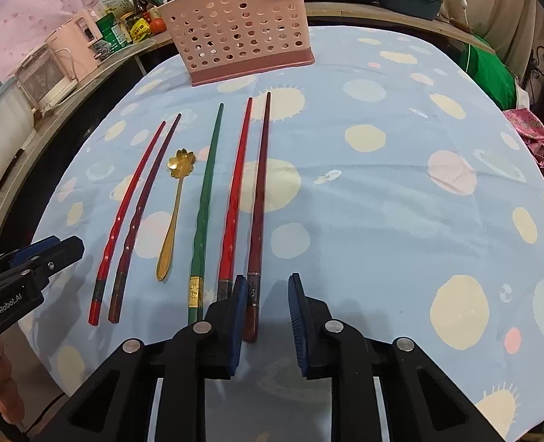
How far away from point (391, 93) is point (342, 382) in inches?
10.41

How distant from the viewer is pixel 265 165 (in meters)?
0.181

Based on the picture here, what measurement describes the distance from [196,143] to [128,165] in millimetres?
90

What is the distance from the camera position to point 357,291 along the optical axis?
12.1 centimetres

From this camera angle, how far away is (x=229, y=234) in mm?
154

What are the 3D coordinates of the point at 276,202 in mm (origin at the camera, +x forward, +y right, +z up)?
(162, 3, 13)

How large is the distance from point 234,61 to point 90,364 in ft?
1.242

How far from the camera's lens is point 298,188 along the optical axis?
0.539ft

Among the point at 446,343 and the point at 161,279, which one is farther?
the point at 161,279

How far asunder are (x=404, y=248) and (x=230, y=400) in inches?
5.32

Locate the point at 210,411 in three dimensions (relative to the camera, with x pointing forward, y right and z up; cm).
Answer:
(9.8, -3.4, -10.9)

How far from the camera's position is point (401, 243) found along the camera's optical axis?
12.9cm

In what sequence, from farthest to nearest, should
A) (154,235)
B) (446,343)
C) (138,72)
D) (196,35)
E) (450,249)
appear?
(138,72), (196,35), (154,235), (450,249), (446,343)

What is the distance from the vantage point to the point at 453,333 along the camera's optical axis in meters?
0.094

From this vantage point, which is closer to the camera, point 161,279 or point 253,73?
point 161,279

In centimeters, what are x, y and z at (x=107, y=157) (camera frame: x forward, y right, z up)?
(25.2, -22.0, 8.6)

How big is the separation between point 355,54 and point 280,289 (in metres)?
0.351

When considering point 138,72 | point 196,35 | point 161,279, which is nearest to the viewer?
point 161,279

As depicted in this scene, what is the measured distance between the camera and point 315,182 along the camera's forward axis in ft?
0.539

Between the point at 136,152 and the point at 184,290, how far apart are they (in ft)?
0.624

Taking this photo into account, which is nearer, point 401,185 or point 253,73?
point 401,185

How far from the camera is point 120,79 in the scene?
0.527 metres

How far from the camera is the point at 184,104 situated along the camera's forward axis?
0.890 ft
